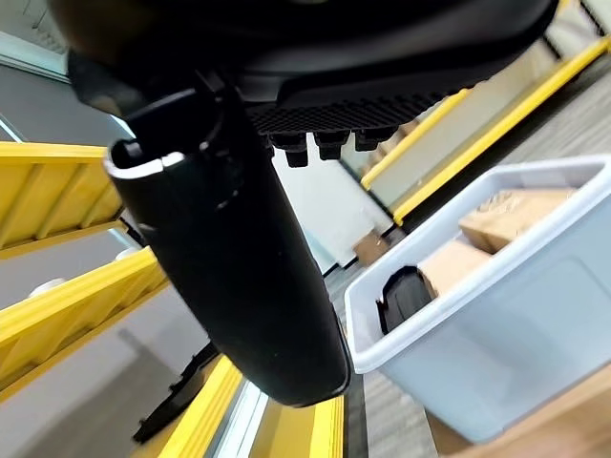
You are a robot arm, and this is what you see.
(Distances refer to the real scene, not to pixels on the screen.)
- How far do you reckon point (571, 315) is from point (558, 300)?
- roughly 33 millimetres
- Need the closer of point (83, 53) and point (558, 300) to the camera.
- point (83, 53)
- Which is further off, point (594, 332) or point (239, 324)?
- point (594, 332)
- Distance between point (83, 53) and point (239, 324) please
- roughly 55 millimetres
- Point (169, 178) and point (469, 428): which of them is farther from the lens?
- point (469, 428)
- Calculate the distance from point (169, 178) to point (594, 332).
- roughly 590 millimetres
